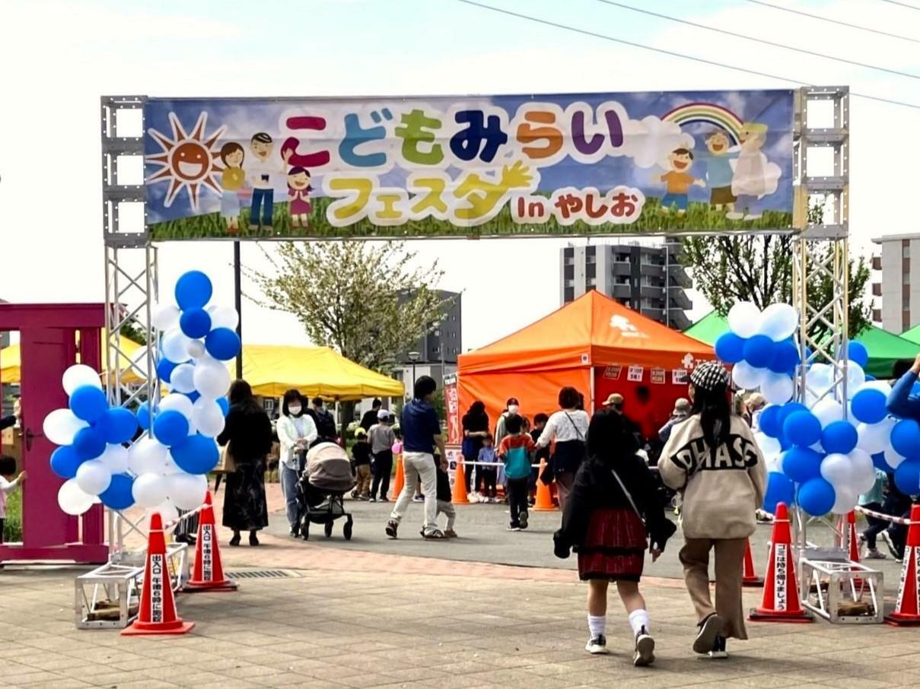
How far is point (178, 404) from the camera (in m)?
10.812
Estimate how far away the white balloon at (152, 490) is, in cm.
1041.4
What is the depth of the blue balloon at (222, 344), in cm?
1108.6
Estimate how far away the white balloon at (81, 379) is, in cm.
1080.5
